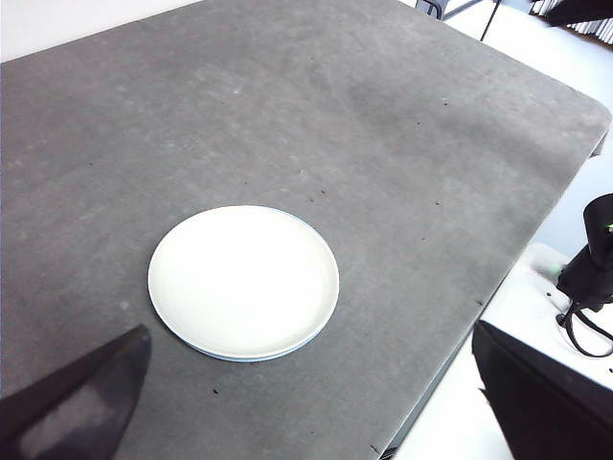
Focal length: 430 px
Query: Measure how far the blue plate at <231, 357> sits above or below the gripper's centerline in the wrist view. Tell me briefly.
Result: 7.9 inches down relative to the gripper axis.
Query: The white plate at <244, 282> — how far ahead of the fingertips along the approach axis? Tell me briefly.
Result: 13.3 inches from the fingertips.
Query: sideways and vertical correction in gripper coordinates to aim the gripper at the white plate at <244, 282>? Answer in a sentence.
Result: It's 3.1 inches to the left and 6.2 inches down in the gripper's frame.
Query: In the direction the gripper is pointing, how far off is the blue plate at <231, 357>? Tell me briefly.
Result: About 10.1 inches along the axis.
